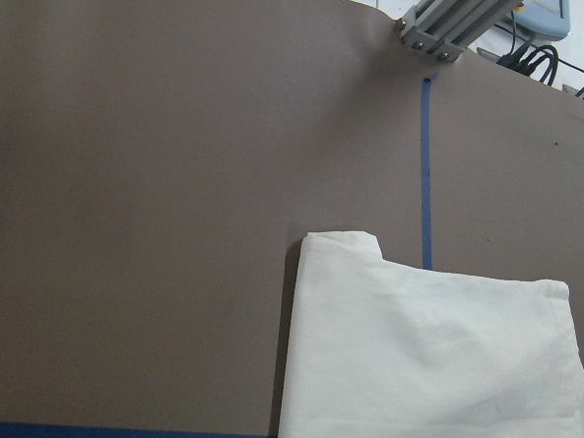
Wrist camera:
What's the camera's distance to the spot at column 54, row 128?
Answer: roughly 30.8 cm
Camera-to-spot at column 131, row 156 range?
Answer: roughly 32.4 cm
The spot at column 444, row 331 closer than 20 cm to the lens? Reply YES or NO.
Answer: NO
